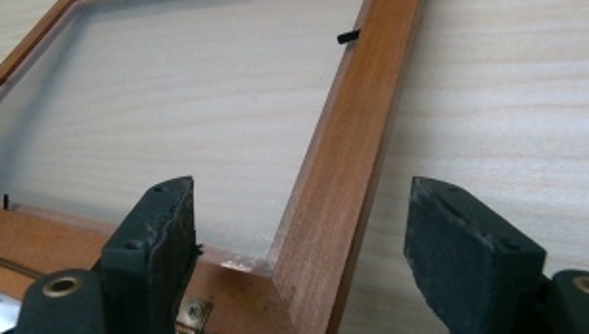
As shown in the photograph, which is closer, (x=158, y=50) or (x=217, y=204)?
(x=217, y=204)

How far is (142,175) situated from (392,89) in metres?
0.132

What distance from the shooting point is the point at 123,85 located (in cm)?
24.2

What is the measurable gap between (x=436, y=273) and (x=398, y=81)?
0.220 feet

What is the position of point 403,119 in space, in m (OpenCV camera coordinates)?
(0.042, -0.018, 0.164)

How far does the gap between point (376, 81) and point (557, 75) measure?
67mm

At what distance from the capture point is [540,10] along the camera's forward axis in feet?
0.533

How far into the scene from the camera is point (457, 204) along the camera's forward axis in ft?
0.268

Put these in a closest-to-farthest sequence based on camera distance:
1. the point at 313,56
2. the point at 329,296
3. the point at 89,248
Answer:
1. the point at 329,296
2. the point at 89,248
3. the point at 313,56

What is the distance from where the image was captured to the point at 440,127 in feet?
0.514

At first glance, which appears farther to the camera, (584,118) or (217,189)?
(217,189)

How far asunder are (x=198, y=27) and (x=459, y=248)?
8.13 inches

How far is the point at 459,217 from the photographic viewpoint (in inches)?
3.05

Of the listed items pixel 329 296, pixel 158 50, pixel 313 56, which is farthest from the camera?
pixel 158 50

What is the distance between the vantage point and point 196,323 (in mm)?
101

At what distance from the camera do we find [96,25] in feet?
0.935

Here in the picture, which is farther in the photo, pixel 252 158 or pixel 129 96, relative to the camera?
pixel 129 96

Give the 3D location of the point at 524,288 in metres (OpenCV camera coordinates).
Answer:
(0.036, 0.019, 0.068)

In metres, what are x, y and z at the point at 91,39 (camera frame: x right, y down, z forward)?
(-0.141, -0.088, 0.281)

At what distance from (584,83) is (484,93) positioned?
0.029m

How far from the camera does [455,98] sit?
0.524 feet

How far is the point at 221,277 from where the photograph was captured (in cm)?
10.1

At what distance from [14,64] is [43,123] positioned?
7.0 cm
